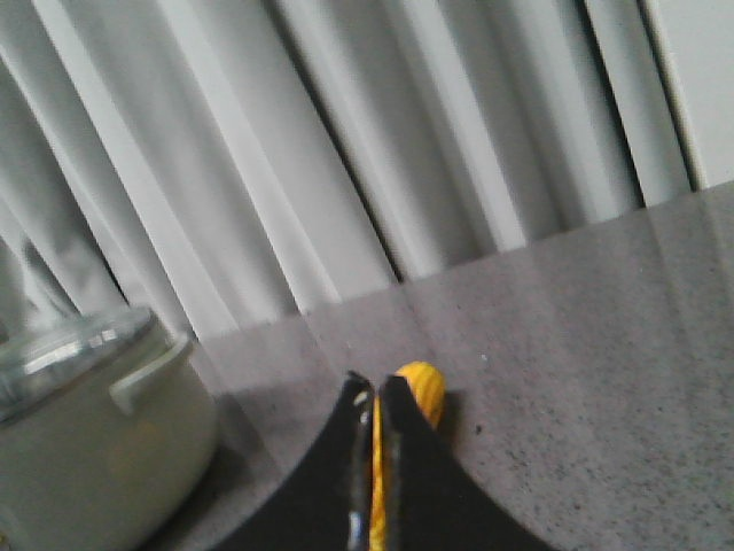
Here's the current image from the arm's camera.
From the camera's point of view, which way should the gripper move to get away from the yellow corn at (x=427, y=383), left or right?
left
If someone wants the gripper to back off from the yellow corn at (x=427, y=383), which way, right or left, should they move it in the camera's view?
left
